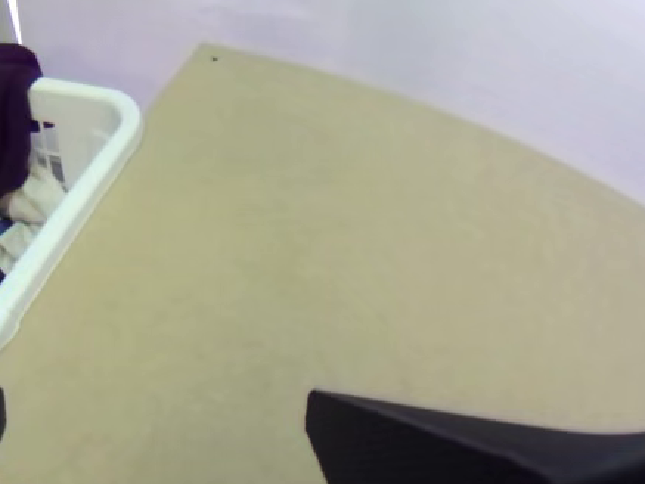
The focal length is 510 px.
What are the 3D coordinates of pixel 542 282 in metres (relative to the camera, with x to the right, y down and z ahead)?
(0.183, 0.029, 0.389)

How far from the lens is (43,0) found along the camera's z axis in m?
0.624

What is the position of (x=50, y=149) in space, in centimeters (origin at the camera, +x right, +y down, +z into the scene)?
(-26.2, -9.6, 44.5)

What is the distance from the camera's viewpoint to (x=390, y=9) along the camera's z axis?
0.551 m

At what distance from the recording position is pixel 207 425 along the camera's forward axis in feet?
0.871

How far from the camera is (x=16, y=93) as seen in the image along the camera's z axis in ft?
1.317

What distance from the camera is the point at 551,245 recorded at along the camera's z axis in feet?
1.371

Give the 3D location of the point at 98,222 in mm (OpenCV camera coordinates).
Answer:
(-156, -15, 332)

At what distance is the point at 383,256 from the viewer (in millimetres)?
367

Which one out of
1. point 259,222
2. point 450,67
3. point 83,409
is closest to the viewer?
point 83,409

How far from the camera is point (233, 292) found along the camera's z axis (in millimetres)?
322

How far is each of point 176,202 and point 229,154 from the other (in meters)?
0.067

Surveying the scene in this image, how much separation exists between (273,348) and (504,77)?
0.455 meters

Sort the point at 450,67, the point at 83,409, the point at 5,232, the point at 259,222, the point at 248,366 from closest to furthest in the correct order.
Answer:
the point at 83,409 < the point at 248,366 < the point at 259,222 < the point at 5,232 < the point at 450,67

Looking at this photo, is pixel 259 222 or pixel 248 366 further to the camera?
pixel 259 222

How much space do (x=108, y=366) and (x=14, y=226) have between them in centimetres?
28.8

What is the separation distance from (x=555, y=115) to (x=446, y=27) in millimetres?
175

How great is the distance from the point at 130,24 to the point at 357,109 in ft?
1.254

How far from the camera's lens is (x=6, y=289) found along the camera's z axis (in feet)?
0.893

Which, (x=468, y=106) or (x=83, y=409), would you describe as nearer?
(x=83, y=409)

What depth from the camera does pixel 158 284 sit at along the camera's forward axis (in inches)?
12.34

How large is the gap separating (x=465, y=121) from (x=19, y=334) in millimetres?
444

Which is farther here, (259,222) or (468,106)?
(468,106)
